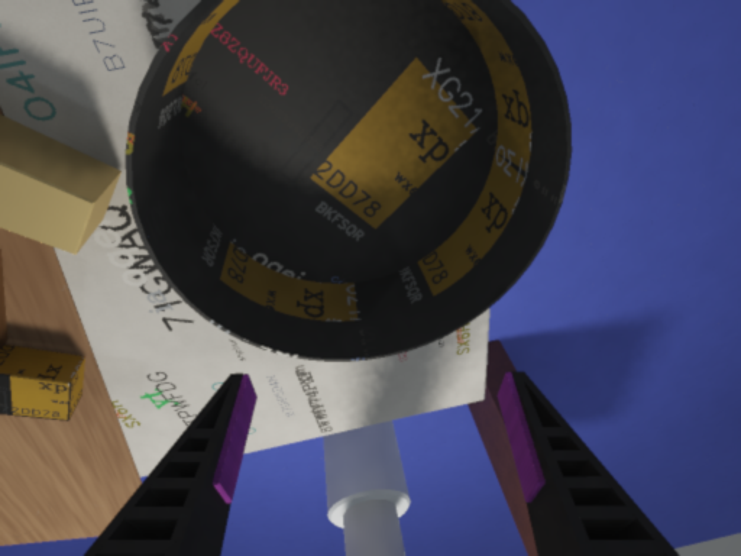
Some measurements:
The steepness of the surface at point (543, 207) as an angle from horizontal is 90 deg.
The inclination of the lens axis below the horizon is 51 deg.
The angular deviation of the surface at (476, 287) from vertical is 1 deg.
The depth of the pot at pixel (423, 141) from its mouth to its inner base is 5.9 centimeters.
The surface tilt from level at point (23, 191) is 0 deg.
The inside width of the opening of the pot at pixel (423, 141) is 16.0 centimeters.
